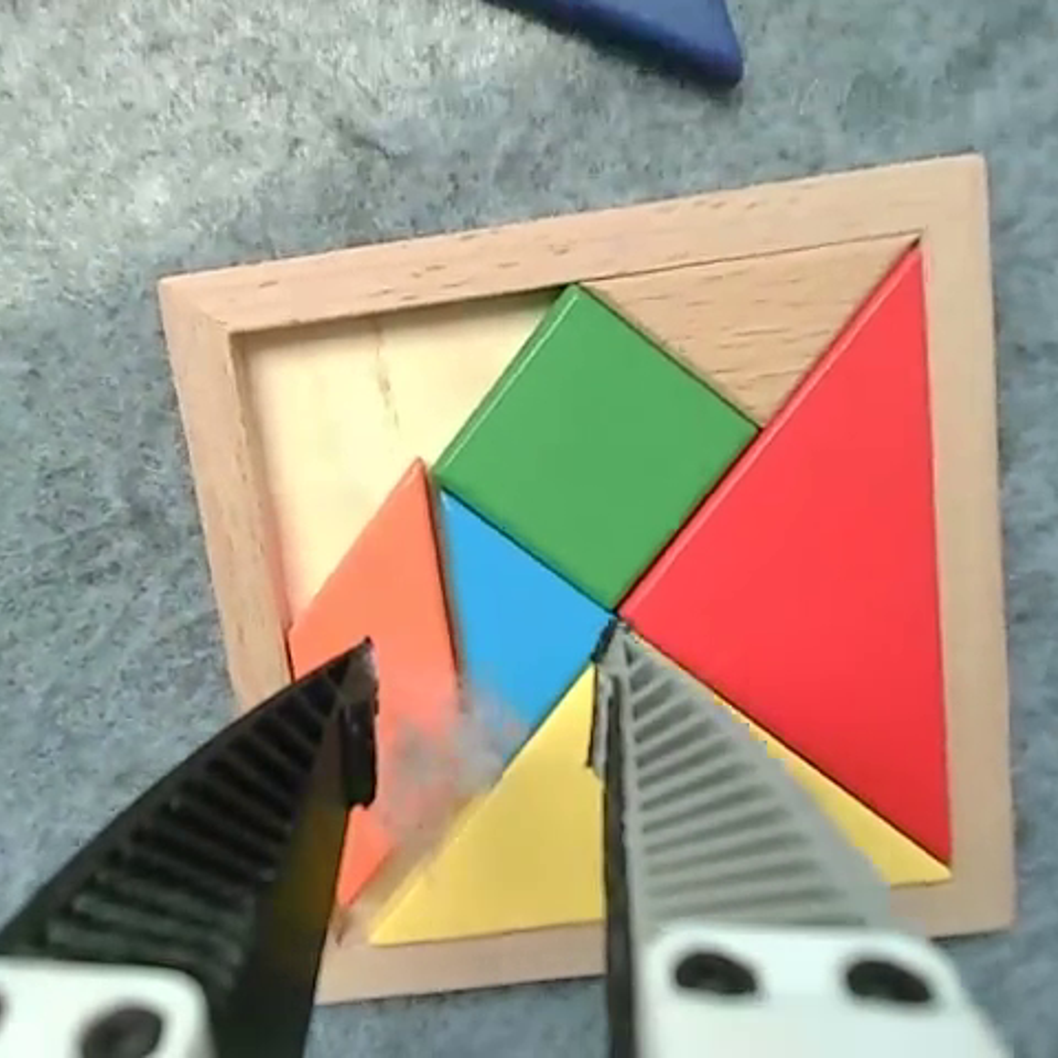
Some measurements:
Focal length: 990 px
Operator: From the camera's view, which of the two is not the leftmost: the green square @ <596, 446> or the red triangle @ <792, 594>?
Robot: The red triangle.
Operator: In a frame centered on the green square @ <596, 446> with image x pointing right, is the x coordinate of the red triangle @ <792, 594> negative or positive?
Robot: Positive.
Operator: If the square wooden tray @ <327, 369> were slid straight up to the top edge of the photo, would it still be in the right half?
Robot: No.
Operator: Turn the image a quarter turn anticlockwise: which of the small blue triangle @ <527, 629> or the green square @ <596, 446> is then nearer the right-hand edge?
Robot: The small blue triangle.
